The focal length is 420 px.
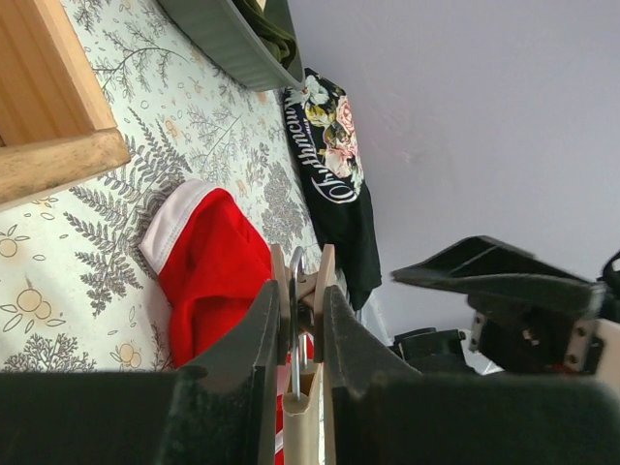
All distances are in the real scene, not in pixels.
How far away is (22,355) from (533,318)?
294mm

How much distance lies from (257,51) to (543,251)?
26.71 inches

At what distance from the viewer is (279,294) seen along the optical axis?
12.7 centimetres

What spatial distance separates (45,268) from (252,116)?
1.158ft

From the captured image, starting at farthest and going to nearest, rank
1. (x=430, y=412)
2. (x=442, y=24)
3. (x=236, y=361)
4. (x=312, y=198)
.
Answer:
(x=442, y=24), (x=312, y=198), (x=236, y=361), (x=430, y=412)

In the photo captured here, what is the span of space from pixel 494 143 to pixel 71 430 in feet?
2.611

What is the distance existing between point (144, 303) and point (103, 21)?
0.192 metres

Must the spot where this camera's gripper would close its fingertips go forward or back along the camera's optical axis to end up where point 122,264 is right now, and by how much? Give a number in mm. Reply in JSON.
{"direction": "forward", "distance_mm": 88}

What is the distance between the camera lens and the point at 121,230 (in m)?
0.243

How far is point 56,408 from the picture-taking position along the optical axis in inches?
1.25

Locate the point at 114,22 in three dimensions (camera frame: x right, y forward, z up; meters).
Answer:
(-0.137, 0.291, 0.147)

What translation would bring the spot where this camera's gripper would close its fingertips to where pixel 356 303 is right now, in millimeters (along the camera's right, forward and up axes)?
(82, 555, -100)

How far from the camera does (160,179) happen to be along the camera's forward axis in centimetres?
29.3

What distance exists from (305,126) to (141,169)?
0.373 m

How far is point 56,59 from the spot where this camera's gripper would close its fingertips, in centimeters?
13.1

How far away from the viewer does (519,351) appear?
0.296m

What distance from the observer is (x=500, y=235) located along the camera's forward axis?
2.634 feet

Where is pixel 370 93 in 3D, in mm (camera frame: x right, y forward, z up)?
(104, 715, 238)

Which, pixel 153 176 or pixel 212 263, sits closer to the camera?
pixel 212 263

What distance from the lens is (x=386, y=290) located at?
2.963ft

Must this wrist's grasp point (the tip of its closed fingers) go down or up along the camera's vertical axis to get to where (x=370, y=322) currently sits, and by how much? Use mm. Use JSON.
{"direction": "down", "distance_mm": 154}

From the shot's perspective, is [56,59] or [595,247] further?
[595,247]

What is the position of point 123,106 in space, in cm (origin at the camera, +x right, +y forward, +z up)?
(-12.4, 27.6, 8.4)

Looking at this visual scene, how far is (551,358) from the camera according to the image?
0.276 m

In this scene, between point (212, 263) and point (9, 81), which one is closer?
point (9, 81)

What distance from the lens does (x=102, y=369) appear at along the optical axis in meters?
0.205

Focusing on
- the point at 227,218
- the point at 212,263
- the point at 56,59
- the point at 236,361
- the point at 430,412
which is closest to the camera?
the point at 430,412
